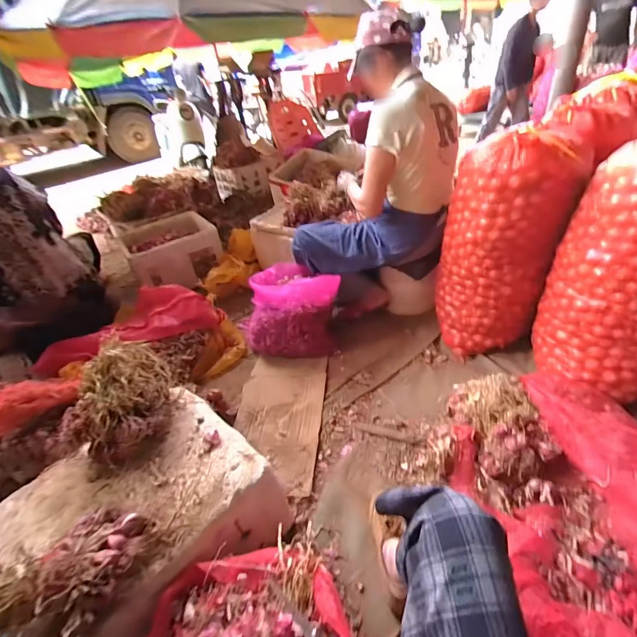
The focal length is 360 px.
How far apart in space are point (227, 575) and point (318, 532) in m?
0.33

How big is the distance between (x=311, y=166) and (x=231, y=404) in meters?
1.61

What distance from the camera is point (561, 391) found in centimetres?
102.3

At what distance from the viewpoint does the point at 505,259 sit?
3.670 feet

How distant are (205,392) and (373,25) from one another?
1.28 m

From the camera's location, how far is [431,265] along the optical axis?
4.664ft

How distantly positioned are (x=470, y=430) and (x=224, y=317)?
3.256 ft

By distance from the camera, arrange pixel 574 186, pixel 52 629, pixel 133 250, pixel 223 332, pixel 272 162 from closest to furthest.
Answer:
pixel 52 629, pixel 574 186, pixel 223 332, pixel 133 250, pixel 272 162

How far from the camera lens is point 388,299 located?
1.65 m

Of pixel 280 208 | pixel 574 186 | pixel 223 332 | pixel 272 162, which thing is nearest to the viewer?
pixel 574 186

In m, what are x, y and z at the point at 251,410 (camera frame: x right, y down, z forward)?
(-0.220, 0.301, 1.196)

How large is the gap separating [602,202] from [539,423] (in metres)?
0.60

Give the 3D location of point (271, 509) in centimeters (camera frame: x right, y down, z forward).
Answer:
(-10.3, 42.0, 80.4)

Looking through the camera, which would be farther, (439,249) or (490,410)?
(439,249)

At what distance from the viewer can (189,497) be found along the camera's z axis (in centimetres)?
69.2

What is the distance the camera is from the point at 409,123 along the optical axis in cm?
112.1

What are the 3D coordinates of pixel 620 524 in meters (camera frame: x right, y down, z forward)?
(0.715, 0.487, 0.838)

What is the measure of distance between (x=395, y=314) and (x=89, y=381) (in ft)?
3.98

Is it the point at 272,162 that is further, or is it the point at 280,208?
the point at 272,162

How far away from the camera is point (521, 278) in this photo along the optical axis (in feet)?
3.78

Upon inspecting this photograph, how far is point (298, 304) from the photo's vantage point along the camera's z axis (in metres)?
1.38

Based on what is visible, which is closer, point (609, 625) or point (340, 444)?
point (609, 625)

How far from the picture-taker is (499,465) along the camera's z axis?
937 millimetres
